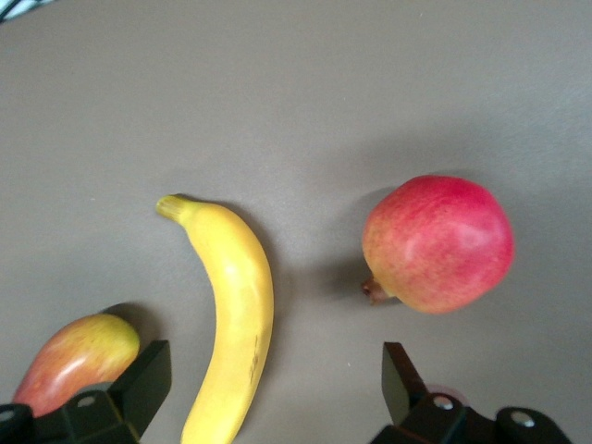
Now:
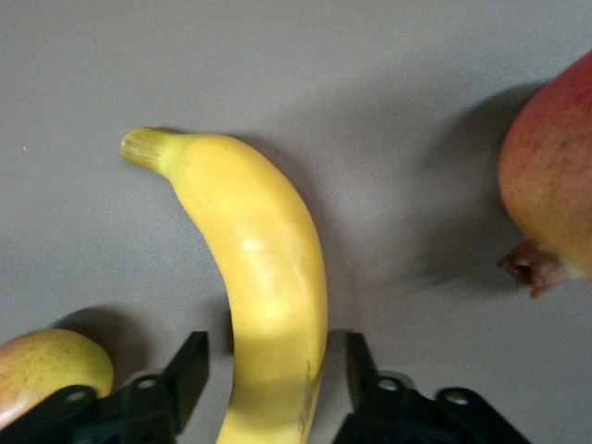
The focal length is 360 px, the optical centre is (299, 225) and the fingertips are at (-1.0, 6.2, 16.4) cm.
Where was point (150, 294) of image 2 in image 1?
[165, 296]
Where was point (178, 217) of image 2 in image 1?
[186, 249]
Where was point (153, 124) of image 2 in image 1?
[176, 191]
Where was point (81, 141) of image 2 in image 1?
[130, 197]
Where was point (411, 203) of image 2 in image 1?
[326, 248]
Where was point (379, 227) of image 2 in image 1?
[308, 261]
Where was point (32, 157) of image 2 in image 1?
[97, 205]
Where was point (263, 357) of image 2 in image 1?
[232, 332]
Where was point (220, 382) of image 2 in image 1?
[206, 347]
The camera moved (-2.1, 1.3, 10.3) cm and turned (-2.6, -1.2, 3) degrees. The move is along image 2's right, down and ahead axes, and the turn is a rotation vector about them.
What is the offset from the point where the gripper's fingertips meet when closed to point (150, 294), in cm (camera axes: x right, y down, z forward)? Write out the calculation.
Match in image 1: (165, 296)
Lens distortion: small
With the camera's turn undone = (165, 296) rotated by (2.6, 1.2, -3) degrees = (178, 285)
Parallax in x = 178 - 150 = 28 px
Pixels from centre = 178 - 299 = -121 px
Depth = (focal length × move right - pixels from centre × move ahead) / parallax = (360 × (-2.1) - (-121) × 10.3) / 28 = (-756 - (-1246.3)) / 28 = 490.3 / 28 = 17.5 cm
Right of the camera = (x - centre x) × depth / focal length = (150 - 299) × 17.5 / 360 = -7.2 cm
Down from the camera = (y - centre y) × depth / focal length = (294 - 225) × 17.5 / 360 = 3.4 cm
Offset = (right, down, depth) - fingertips = (-7.2, 3.4, 17.5) - (-1.0, 6.2, 16.4) = (-6.2, -2.8, 1.1) cm
Between the fingers? no
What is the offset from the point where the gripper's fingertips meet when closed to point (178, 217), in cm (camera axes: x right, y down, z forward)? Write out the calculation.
Match in image 1: (186, 249)
Lens distortion: small
With the camera's turn undone = (186, 249) rotated by (2.6, 1.2, -3) degrees = (195, 238)
Parallax in y = 238 - 217 = 21 px
Pixels from centre = 238 - 225 = 13 px
Depth = (focal length × move down - pixels from centre × move ahead) / parallax = (360 × 1.3 - 13 × 10.3) / 21 = (468 - 133.9) / 21 = 334.1 / 21 = 15.9 cm
Right of the camera = (x - centre x) × depth / focal length = (178 - 299) × 15.9 / 360 = -5.3 cm
Down from the camera = (y - centre y) × depth / focal length = (217 - 225) × 15.9 / 360 = -0.4 cm
Offset = (right, down, depth) - fingertips = (-5.3, -0.4, 15.9) - (-1.0, 6.2, 16.4) = (-4.3, -6.6, -0.5) cm
Between the fingers? no
